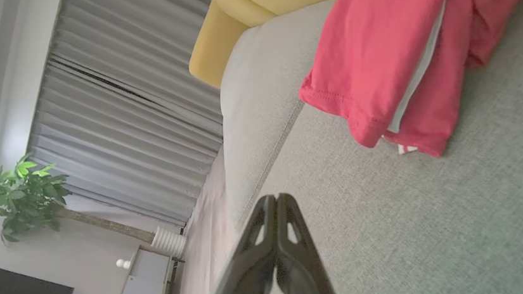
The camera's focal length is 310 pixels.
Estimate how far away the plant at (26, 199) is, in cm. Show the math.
Actual size ≈ 76.9 cm
Opposite edges: (13, 241), (37, 165)
Size in the image = √((37 - 13)² + (241 - 165)²) = 80 px
Distance = focal length × actual size / size in the image = 310 × 76.9 / 80 = 298.0 cm
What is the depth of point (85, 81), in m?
3.368
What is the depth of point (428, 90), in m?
0.169
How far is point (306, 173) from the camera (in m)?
0.311
